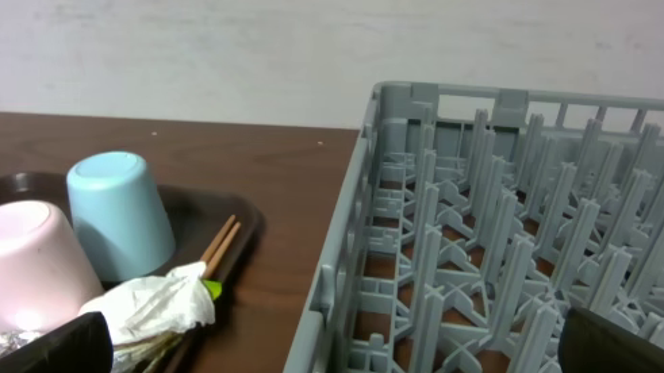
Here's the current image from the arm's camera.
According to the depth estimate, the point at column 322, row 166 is 51.8 centimeters from the camera.
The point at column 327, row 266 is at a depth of 21.6 centimeters.
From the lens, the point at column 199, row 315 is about 27.3 centimeters away.
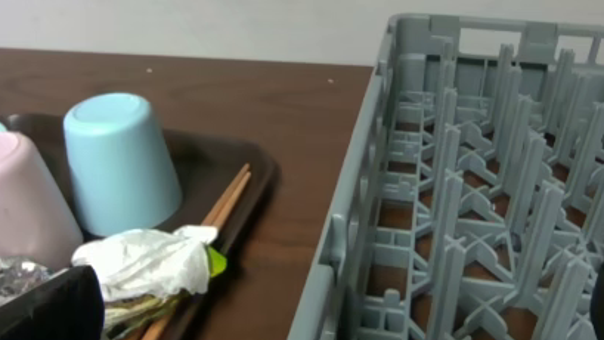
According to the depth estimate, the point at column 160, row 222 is 36.5 centimeters from the camera.
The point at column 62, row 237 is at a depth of 31.0 centimeters.
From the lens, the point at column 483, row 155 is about 41.3 centimeters away.
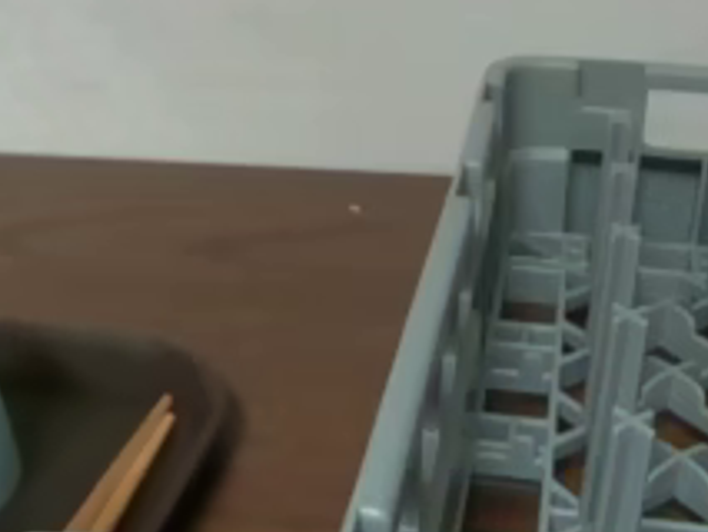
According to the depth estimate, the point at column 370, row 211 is 57.0 centimeters from the camera.
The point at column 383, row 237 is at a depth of 54.3 centimeters.
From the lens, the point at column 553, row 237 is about 49.4 centimeters away.
